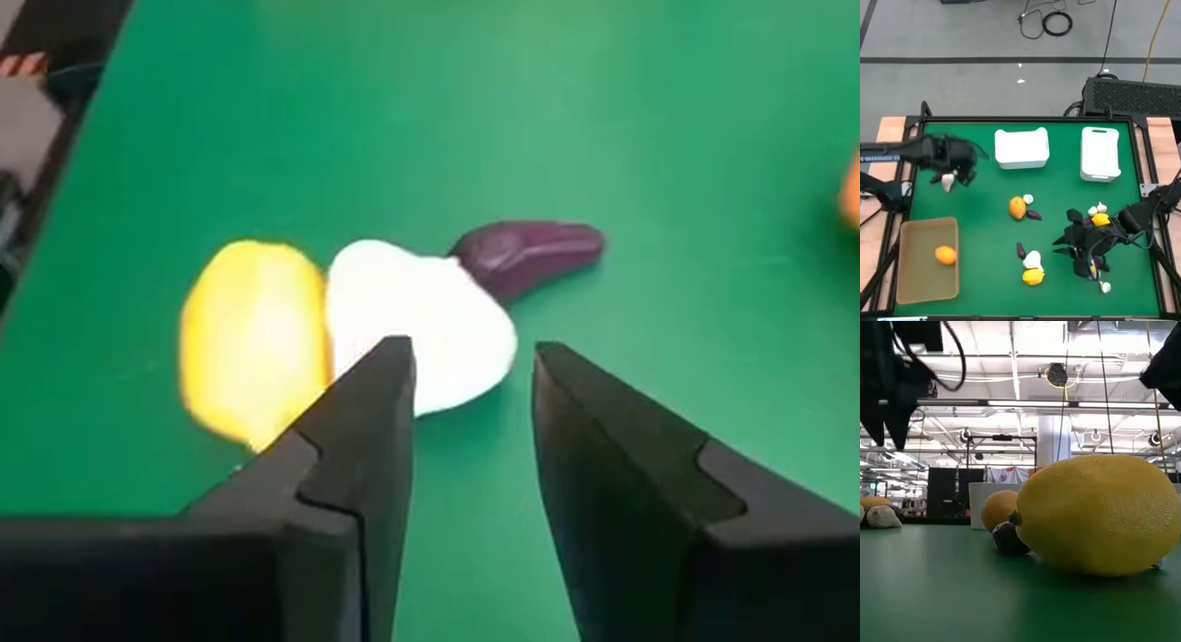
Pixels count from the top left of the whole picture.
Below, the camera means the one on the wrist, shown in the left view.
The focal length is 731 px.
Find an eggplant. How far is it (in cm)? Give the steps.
Location: (532, 250)
Edge pixels: (515, 221), (545, 284)
Size in the image = sqrt((545 - 515)^2 + (284 - 221)^2) = 70 px
True size: about 2.4 cm
Distance from the camera = focal length * true size / size in the image = 731 * 2.4 / 70 = 25.1 cm
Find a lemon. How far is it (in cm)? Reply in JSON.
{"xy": [250, 340], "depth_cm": 21.3}
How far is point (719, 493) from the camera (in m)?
0.064
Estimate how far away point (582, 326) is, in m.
0.250
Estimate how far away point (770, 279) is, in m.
0.250
